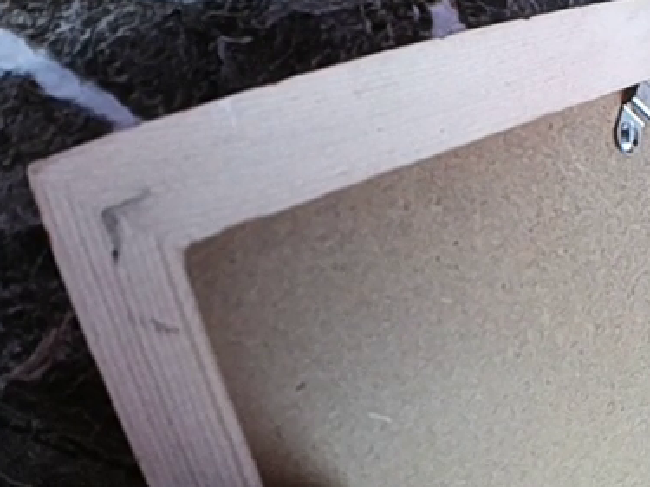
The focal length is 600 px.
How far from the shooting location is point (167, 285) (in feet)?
0.246

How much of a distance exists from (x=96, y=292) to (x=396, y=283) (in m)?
0.049

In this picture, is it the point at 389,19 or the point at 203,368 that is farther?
the point at 389,19

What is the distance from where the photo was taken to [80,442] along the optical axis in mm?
89

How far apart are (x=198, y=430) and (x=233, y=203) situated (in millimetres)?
32

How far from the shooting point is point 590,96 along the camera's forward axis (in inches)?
3.87

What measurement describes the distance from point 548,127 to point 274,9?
55 millimetres

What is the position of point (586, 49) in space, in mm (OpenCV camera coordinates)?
(48, -34, 97)

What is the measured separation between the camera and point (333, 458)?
0.099m

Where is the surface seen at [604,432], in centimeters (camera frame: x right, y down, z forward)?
(6.5, 4.3, 12.2)

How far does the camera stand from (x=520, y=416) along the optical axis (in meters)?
0.112

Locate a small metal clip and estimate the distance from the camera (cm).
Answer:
(637, 118), 11.5 cm

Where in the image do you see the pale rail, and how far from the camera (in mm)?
(210, 458), 80 mm

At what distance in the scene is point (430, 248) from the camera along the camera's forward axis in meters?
0.100

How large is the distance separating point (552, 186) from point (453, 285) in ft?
0.093

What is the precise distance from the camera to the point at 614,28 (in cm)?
9.9

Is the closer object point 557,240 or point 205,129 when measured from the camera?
point 205,129

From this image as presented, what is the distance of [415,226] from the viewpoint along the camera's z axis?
99 mm
